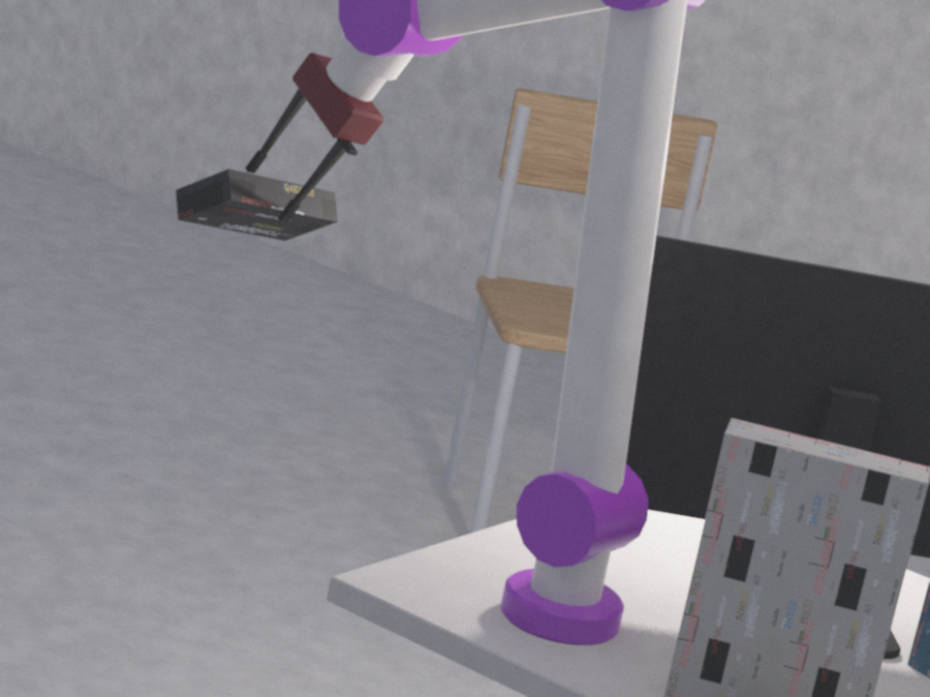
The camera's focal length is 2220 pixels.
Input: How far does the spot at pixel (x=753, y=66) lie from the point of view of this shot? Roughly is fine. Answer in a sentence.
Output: The range from the camera to the spot at pixel (x=753, y=66) is 5.4 m.
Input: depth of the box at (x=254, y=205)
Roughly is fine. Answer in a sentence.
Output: The box at (x=254, y=205) lies at roughly 2.5 m from the camera.
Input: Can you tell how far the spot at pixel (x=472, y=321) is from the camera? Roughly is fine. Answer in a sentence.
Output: Measured from the camera, the spot at pixel (x=472, y=321) is 6.0 m away.
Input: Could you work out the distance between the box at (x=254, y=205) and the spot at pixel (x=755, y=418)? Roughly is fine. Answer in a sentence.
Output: As the crow flies, the box at (x=254, y=205) to the spot at pixel (x=755, y=418) is 0.6 m.
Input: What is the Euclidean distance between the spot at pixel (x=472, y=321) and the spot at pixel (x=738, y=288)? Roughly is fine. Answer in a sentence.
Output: The spot at pixel (x=472, y=321) and the spot at pixel (x=738, y=288) sit about 3.5 m from each other.
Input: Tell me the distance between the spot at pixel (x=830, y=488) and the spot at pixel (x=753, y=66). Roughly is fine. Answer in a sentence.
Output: The actual distance between the spot at pixel (x=830, y=488) and the spot at pixel (x=753, y=66) is close to 3.3 m.
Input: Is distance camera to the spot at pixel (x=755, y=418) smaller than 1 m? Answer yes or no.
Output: no
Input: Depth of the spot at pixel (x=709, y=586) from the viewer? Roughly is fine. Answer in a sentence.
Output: Judging by eye, the spot at pixel (x=709, y=586) is 2.2 m from the camera.
